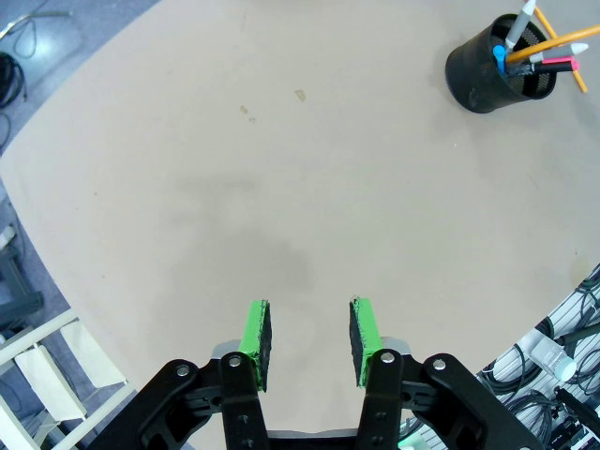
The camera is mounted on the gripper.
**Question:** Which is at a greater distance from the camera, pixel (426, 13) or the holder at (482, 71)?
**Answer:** pixel (426, 13)

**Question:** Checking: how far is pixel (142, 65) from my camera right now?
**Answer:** 309mm

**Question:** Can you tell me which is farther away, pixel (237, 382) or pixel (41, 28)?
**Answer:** pixel (41, 28)

